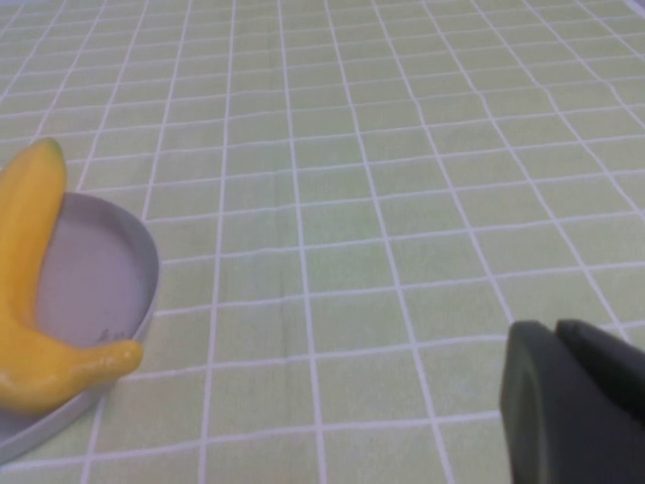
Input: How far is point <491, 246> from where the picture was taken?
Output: About 36.2 centimetres.
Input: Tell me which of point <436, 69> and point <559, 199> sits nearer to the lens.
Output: Point <559, 199>.
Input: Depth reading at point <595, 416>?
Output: About 8.1 centimetres.
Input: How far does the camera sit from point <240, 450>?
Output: About 26.6 centimetres.
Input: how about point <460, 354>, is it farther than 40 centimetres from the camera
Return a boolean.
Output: False
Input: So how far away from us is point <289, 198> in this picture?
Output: About 41.6 centimetres.
